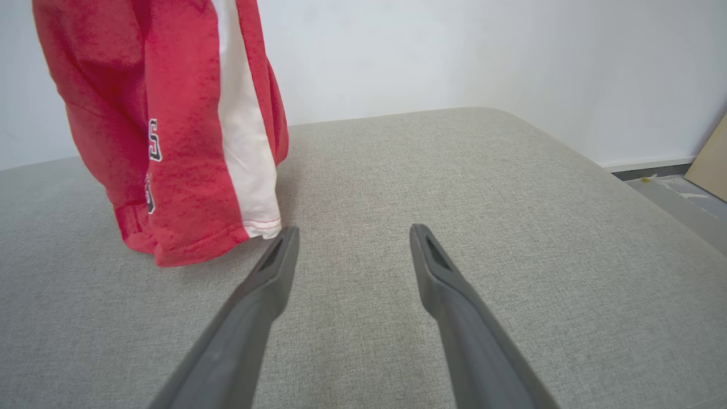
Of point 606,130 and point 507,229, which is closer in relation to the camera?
point 507,229

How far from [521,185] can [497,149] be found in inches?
3.27

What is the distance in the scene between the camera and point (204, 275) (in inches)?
8.86

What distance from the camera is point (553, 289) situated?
0.20m

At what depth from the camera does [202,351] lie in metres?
0.06

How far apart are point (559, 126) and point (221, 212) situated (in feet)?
2.73

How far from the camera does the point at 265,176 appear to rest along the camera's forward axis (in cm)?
20.5

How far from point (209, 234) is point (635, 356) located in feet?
0.99

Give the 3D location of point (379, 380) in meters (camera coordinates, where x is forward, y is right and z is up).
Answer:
(0.172, 0.010, -0.097)

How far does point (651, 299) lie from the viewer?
0.19 m

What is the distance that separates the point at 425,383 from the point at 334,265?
4.18 inches

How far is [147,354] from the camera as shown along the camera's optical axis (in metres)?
0.19

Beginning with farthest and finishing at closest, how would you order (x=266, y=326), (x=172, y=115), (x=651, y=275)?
(x=651, y=275), (x=172, y=115), (x=266, y=326)

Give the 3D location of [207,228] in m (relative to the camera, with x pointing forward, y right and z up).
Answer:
(0.203, -0.115, -0.002)

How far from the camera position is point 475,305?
0.07 m

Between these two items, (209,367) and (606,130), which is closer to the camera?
(209,367)

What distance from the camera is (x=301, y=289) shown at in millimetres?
214

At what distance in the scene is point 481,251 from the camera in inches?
9.08

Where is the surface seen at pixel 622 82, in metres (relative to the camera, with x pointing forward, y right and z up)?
(0.654, 0.636, 0.352)

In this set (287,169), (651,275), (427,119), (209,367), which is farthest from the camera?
(427,119)

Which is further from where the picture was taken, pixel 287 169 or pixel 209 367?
pixel 287 169

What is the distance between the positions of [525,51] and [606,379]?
68.1cm

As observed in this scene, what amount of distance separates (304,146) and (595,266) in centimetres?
34.2
